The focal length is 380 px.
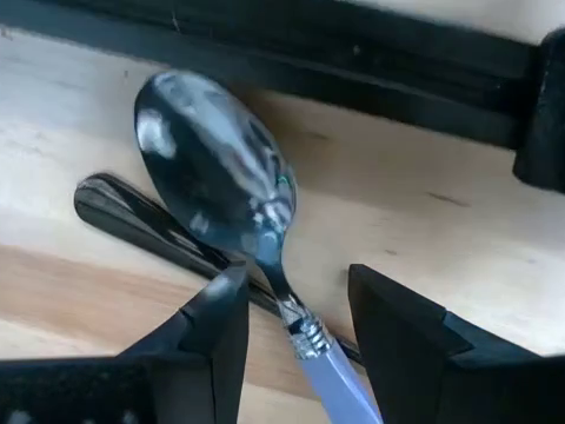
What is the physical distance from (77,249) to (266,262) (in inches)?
2.56

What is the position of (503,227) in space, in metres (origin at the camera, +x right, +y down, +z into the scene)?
(0.060, 0.004, 0.105)

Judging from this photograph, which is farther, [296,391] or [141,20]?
[296,391]

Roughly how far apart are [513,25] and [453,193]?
4.1cm

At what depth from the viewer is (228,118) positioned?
91 mm

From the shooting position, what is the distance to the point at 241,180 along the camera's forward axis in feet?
0.304

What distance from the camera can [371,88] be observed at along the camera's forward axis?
0.260 ft

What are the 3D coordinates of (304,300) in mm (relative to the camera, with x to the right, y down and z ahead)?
(7, 27, 118)

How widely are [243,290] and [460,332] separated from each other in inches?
1.78

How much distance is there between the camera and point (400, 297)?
3.22 inches

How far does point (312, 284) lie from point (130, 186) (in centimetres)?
6.2

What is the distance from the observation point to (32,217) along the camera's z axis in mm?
118

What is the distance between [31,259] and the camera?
4.87 inches

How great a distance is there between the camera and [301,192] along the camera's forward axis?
10.7 centimetres

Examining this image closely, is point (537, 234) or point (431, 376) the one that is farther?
point (537, 234)

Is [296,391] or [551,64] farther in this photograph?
[296,391]

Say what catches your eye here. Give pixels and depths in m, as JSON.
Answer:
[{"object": "black frame rail", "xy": [360, 53], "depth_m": 0.079}, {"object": "lilac handle", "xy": [340, 382], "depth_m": 0.115}]

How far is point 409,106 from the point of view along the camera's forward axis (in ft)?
0.263
